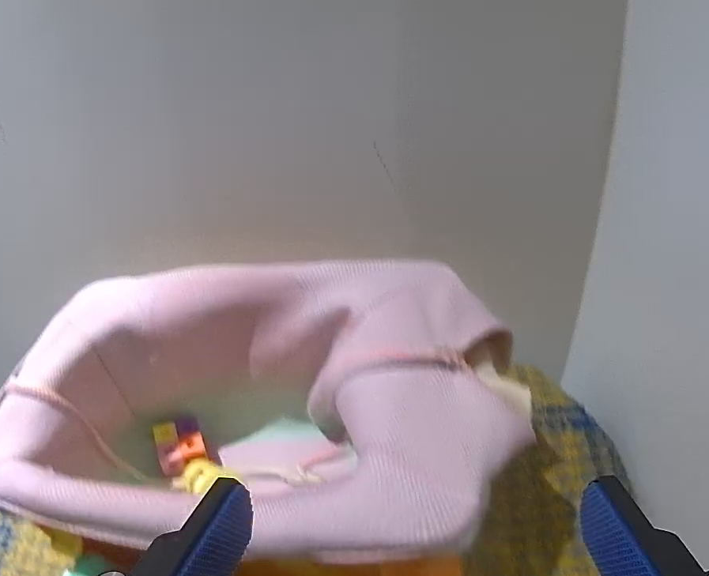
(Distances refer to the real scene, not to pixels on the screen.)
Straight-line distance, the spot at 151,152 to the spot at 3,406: 9.5 inches.
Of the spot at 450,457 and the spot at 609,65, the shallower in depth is the spot at 450,457.
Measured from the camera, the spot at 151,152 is 15.5 inches away.
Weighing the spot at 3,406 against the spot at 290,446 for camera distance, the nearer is the spot at 3,406.
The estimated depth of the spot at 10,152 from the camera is 15.2 inches.
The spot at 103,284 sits 14.4 inches from the camera.
